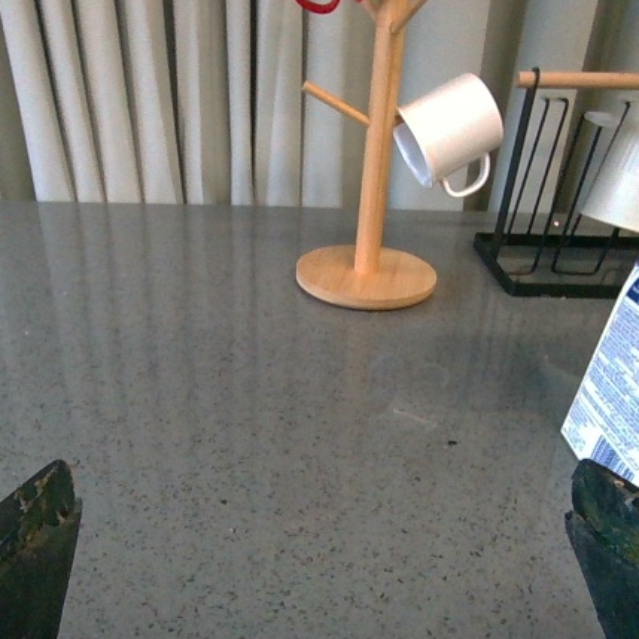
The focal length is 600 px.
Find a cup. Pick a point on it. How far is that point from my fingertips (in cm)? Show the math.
Where the fingertips would meet: pixel (311, 469), depth ≈ 10.2 cm
Cup: pixel (449, 130), depth ≈ 45.8 cm
Forward = object depth - fingertip depth = 45.8 - 10.2 = 35.6 cm
Right of the fingertips ≈ 13.8 cm
Down from the fingertips ≈ -18.7 cm
Total distance = √(forward² + right² + down²) = √(35.6² + 13.8² + (-18.7)²) = 42.5 cm
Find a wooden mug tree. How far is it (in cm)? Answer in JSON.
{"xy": [367, 276], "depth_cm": 53.2}
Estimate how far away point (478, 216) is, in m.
0.738
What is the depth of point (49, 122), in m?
0.713
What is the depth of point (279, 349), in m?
0.440
